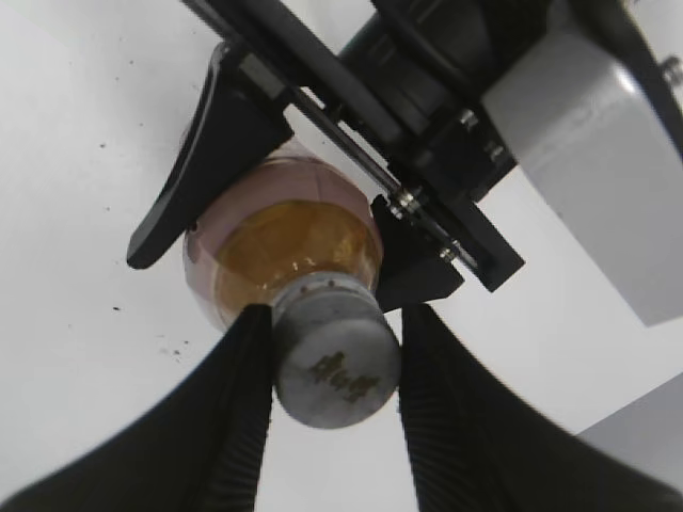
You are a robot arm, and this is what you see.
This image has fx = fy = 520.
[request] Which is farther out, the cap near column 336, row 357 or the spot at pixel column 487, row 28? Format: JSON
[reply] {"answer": "spot at pixel column 487, row 28"}
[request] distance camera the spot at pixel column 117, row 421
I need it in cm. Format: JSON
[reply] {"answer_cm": 34.7}
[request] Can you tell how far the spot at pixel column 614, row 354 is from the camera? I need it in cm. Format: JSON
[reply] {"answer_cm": 47.9}
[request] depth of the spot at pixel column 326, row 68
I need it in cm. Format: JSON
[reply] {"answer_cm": 13.2}
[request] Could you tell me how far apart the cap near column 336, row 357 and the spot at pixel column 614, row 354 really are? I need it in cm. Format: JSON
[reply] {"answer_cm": 45.3}
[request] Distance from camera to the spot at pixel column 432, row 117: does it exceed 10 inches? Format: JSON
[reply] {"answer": false}
